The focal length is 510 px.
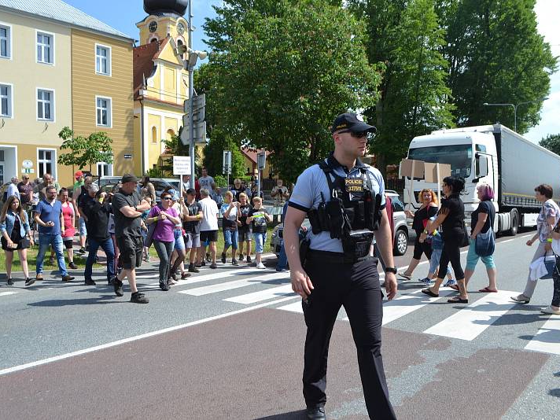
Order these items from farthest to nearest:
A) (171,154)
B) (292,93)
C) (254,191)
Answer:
(171,154) > (254,191) > (292,93)

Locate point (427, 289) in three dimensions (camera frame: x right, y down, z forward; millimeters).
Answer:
(2347, 1271, 8202)

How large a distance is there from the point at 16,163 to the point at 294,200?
3092 cm

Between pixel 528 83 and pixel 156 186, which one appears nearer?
pixel 156 186

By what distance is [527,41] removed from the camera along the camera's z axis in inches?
1387

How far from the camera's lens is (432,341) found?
5.61 m

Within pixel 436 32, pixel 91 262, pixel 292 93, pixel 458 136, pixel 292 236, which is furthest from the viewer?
pixel 436 32

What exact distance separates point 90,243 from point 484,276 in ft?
24.8

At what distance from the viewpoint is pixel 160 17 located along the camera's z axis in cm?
5588

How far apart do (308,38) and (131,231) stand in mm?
14769

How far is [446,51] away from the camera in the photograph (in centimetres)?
3708

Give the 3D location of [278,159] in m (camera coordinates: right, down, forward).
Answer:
(-0.05, -2.17, 21.95)

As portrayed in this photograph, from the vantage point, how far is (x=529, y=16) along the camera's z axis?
114ft

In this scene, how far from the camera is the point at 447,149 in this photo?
16.5 m

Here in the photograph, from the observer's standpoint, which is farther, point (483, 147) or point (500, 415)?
point (483, 147)

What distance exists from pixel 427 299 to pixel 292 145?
14.1m

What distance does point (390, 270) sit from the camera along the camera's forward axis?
3607 mm

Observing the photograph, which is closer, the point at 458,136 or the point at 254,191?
the point at 458,136

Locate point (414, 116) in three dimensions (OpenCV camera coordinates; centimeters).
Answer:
(812, -564, 3120)

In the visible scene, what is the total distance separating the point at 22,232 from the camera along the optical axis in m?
9.28

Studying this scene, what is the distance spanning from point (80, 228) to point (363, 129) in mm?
11029

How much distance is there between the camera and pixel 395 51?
30.8 metres

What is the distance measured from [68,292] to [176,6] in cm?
5353
